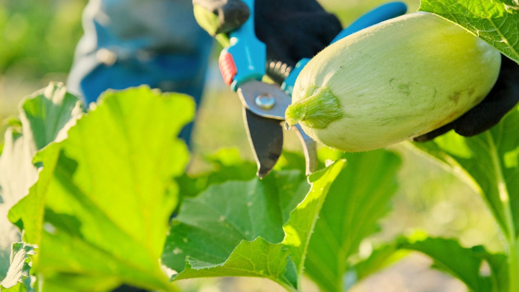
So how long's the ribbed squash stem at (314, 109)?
roughly 3.7 centimetres
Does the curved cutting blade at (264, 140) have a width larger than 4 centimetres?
no
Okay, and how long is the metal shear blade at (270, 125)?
roughly 8.1 centimetres
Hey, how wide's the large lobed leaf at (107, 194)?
roughly 13.3 centimetres
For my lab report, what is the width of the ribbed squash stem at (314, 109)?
roughly 2.5 centimetres
